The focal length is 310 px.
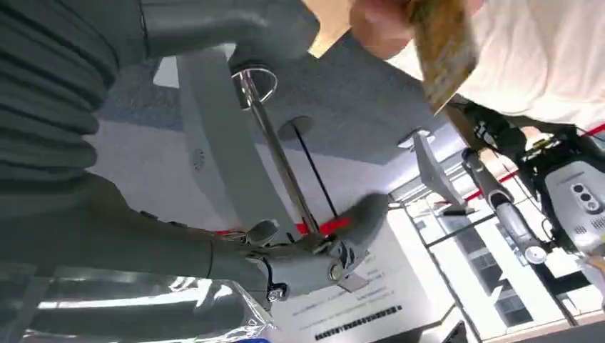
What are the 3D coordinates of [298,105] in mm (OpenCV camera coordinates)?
(-29, -433, 1961)

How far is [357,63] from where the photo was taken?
184.3 centimetres

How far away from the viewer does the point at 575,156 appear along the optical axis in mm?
1414

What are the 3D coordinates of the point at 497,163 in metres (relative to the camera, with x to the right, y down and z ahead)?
(1.084, -0.058, 1.707)

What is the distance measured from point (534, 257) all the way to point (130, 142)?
83.91 inches

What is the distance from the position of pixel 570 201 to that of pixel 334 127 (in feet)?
4.88

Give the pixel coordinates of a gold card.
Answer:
(442, 50)

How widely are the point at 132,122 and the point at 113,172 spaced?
441 mm

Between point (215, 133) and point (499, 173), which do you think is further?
point (499, 173)

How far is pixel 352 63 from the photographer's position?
1822 mm

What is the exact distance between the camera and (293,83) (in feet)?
5.77

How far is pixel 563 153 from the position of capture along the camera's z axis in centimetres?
145.2

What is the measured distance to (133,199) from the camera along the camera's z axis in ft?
6.83

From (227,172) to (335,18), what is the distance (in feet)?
2.24

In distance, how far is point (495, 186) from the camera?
162.9 cm

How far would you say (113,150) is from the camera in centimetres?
160.6

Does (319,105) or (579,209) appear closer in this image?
(579,209)
